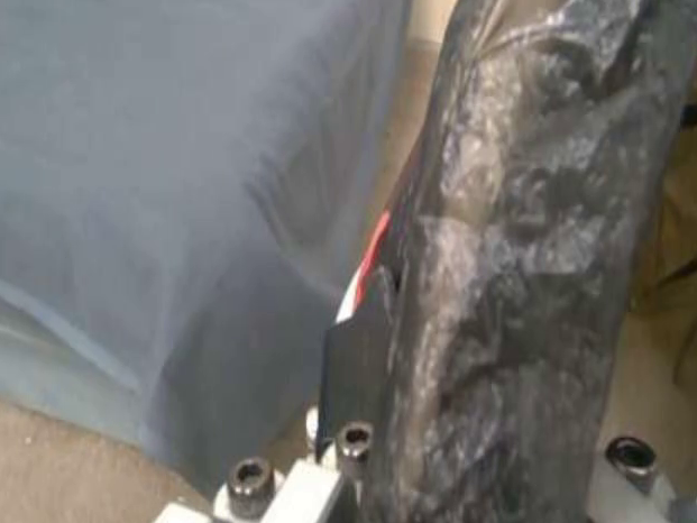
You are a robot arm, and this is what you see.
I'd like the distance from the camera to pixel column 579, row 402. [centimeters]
7.4

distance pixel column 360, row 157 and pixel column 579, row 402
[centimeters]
52.8

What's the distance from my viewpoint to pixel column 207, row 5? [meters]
0.501

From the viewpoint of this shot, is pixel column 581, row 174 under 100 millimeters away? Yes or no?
Yes.

